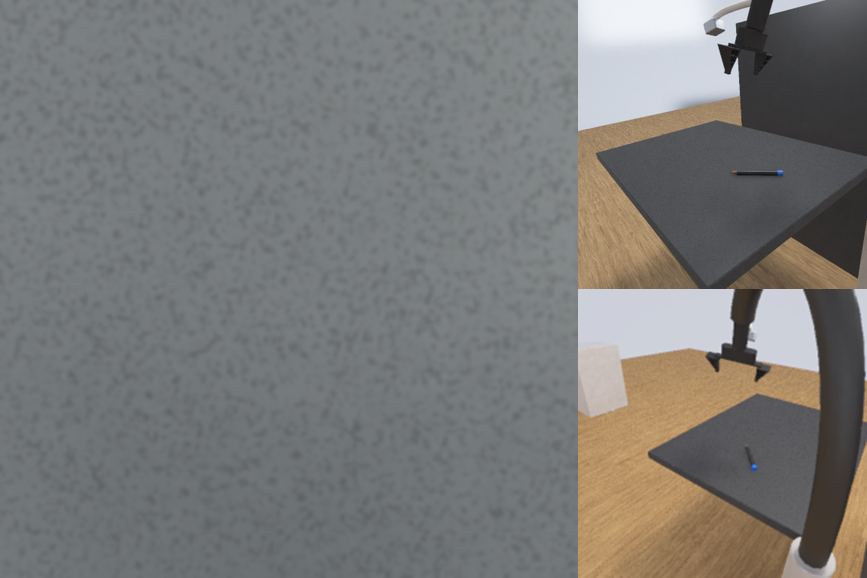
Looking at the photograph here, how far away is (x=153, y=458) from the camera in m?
0.415

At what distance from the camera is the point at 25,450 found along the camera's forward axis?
0.423 meters

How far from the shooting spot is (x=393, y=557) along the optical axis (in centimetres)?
40.5

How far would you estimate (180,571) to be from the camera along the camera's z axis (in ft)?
1.381
